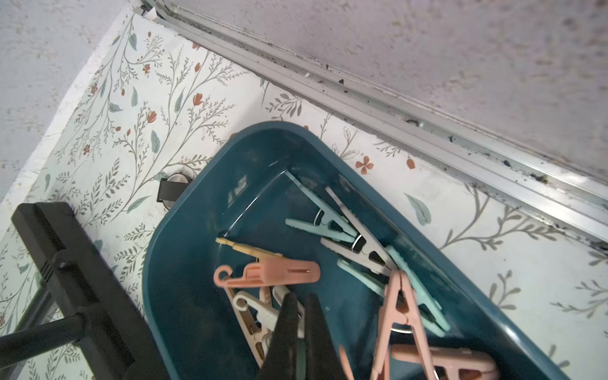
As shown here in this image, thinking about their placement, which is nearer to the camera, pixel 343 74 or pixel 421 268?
pixel 421 268

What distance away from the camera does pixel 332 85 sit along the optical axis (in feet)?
0.86

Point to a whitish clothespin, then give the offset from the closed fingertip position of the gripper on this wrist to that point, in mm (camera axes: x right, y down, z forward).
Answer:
[266,315], offset (-27, 40, 64)

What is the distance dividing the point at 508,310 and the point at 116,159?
0.43 meters

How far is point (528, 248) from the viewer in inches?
5.56

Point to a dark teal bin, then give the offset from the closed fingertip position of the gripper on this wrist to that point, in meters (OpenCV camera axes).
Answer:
[196,263], offset (-0.094, 0.014, 0.094)

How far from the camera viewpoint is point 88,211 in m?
0.29

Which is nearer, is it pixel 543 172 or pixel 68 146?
pixel 543 172

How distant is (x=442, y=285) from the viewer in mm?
131

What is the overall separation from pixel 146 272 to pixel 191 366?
6.7 centimetres

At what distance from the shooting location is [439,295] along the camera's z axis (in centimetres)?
14.4

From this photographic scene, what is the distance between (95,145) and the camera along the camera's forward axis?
1.000 feet

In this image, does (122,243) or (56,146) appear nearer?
(122,243)

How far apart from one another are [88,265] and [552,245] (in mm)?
427

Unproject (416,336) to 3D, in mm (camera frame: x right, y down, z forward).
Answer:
(70, 85, 130)

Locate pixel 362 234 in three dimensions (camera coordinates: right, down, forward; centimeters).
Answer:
(4.6, 3.4, 16.0)

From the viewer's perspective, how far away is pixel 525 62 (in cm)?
13.3

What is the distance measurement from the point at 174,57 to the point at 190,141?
12.1 centimetres

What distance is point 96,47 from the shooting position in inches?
13.90
